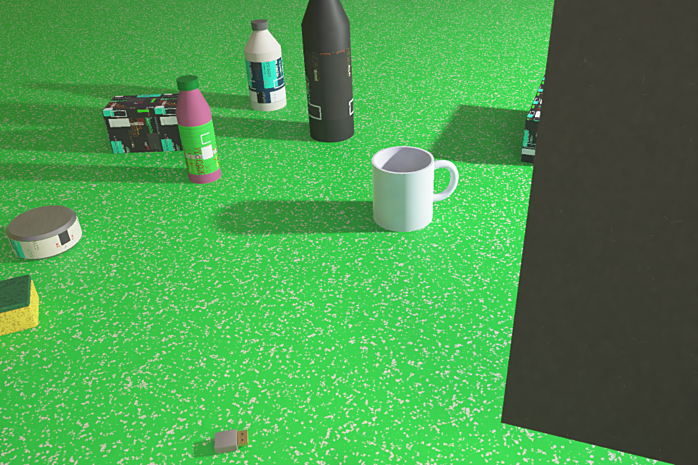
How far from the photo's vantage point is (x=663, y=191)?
1.031 feet

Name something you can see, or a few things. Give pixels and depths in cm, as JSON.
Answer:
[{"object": "mug", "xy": [408, 190], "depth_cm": 78.5}, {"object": "bottle", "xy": [265, 69], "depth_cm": 114.3}]

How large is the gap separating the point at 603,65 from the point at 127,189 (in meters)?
0.793

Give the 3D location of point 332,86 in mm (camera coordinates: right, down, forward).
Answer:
(-26, -232, 1004)

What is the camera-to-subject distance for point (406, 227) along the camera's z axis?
0.814 m

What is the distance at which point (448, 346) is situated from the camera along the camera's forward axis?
2.084 feet

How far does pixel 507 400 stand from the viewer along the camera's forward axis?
16.71 inches

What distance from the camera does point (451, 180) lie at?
2.745 ft

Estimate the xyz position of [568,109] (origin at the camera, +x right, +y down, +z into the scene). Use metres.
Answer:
(0.107, -0.060, 0.309)

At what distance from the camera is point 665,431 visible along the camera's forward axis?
392mm

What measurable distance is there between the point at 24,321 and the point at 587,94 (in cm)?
61.6

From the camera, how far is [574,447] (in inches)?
20.78

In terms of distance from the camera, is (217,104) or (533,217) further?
(217,104)

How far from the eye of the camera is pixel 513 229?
810mm

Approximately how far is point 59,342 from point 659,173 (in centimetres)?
59.5

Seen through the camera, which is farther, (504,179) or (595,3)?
(504,179)

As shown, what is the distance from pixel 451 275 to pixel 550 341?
349 mm
